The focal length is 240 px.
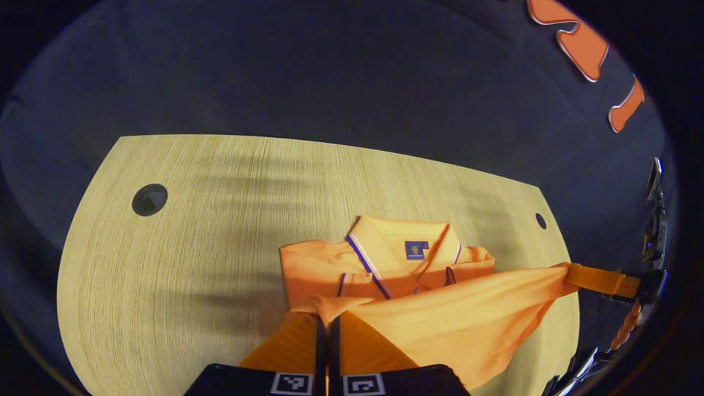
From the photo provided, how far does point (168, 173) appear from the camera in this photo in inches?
11.42

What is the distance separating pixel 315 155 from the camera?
1.257 ft

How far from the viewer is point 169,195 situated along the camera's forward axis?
0.27 meters

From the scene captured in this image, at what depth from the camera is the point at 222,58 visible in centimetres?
19.9

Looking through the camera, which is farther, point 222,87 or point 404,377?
point 222,87

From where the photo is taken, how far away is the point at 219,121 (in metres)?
0.30

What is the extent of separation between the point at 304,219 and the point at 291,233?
32 millimetres

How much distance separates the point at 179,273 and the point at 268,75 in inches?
11.84

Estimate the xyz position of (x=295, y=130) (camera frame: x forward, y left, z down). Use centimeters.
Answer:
(34.7, 8.7, -12.2)

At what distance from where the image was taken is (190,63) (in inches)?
7.45

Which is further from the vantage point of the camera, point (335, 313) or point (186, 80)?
point (186, 80)

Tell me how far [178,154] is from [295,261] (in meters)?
0.29

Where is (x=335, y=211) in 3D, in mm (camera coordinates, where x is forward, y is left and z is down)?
(339, 23, 23)

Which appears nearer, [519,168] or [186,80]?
[186,80]

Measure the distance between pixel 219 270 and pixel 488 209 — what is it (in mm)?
481

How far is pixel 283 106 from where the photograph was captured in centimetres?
29.2

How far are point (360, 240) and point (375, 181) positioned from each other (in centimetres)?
12.9

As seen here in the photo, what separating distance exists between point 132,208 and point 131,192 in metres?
0.04

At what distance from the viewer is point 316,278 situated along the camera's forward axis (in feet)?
0.86

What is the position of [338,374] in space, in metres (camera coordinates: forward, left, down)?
(0.067, 0.003, 0.078)

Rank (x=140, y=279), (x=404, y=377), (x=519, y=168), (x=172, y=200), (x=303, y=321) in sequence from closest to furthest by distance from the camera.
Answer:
(x=404, y=377) < (x=303, y=321) < (x=140, y=279) < (x=172, y=200) < (x=519, y=168)

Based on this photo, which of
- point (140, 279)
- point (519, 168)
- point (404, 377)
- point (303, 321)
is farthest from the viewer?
point (519, 168)

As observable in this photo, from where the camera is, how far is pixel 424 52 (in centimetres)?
21.9
